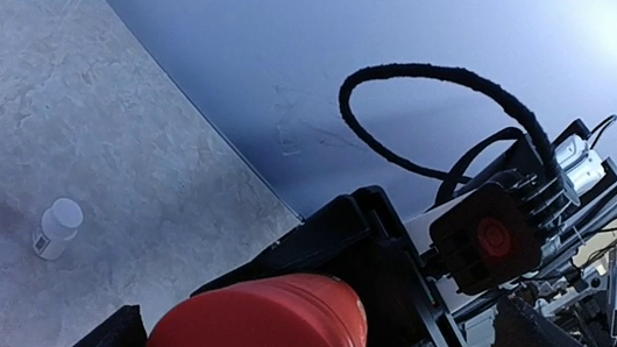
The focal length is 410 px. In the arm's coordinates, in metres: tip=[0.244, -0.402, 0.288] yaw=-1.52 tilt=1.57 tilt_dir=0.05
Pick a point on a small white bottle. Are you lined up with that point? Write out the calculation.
Small white bottle: at (62, 219)
Where the gripper would land if lowered vertically: (320, 329)
Gap right in the image ≈ -0.073 m
Gap up in the image ≈ 0.160 m
Image right, in the arm's axes = (cos(yaw), sin(yaw)) = (cos(-1.52), sin(-1.52)) = (0.051, -0.999)
Image up, in the arm's axes = (-sin(yaw), cos(yaw)) = (0.999, 0.051)
Move = gap right * image right + gap up * image up = -0.073 * (0.051, -0.999) + 0.160 * (0.999, 0.051) = (0.156, 0.081) m
New position = tip + move = (0.244, -0.402) + (0.156, 0.081) = (0.400, -0.321) m
Distance to move = sqrt(0.156^2 + 0.081^2) = 0.176 m
Lined up (within 0.02 m)? 0.176 >= 0.02, so no
